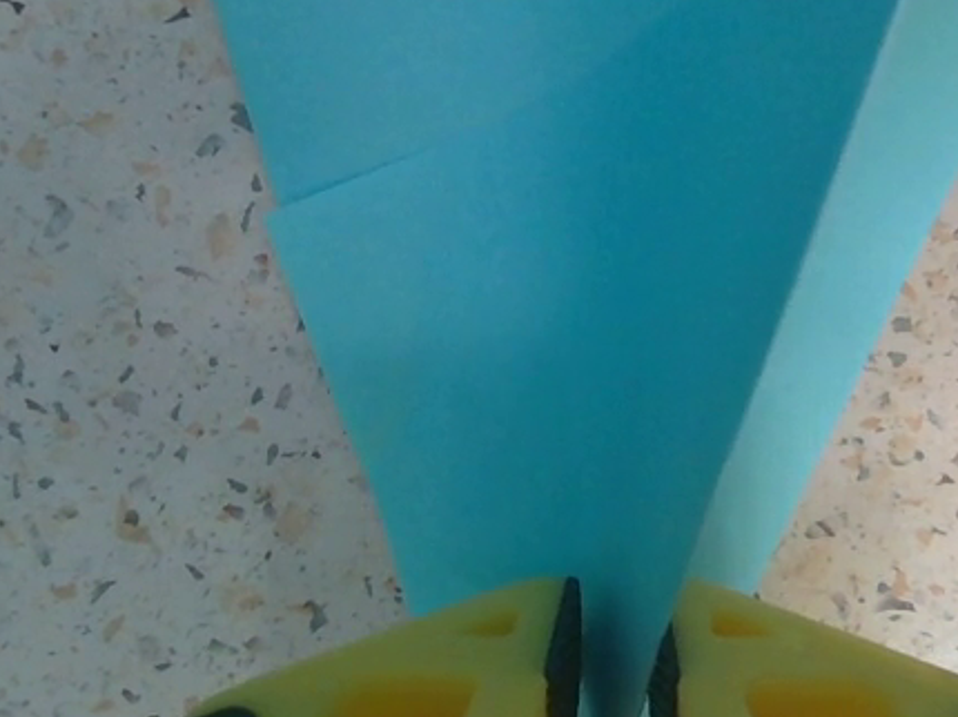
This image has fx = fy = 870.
How should the TCP move, along its own three axes, to reach the light-blue paper @ (618, 59)?
right 0.0 cm; up 5.2 cm; forward 3.8 cm
